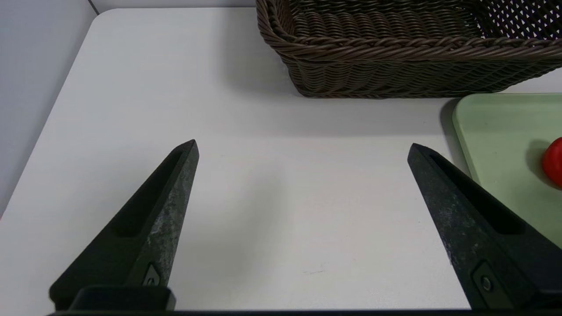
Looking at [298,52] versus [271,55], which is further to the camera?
[271,55]

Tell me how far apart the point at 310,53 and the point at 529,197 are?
238mm

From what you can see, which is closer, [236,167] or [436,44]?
[436,44]

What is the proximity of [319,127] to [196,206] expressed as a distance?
144 mm

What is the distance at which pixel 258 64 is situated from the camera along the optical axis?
337 mm

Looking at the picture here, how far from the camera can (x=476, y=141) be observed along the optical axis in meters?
0.281

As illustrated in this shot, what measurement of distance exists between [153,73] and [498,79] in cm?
36.4

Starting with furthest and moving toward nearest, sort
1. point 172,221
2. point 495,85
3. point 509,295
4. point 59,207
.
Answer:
1. point 495,85
2. point 59,207
3. point 172,221
4. point 509,295

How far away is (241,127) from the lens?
294 millimetres

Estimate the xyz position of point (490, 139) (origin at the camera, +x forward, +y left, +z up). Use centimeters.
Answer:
(28.3, -21.2, 2.0)

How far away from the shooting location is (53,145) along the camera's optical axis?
0.937 ft

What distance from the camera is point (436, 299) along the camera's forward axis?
0.714ft

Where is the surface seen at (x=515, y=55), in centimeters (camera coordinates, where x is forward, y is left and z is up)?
(21.0, -17.6, 7.8)

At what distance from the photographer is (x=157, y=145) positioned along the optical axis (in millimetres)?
285

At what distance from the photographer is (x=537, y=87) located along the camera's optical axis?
319 mm

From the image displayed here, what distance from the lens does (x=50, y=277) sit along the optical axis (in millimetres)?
227

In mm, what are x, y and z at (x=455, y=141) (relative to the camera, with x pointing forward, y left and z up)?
(286, -178, 19)

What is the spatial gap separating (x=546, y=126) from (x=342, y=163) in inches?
8.65

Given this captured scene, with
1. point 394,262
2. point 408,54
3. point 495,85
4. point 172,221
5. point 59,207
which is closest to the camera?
point 172,221

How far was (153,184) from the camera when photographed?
0.091 m

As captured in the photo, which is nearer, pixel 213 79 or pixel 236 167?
pixel 236 167

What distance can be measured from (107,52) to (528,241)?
1.383ft

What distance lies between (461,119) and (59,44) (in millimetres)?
455
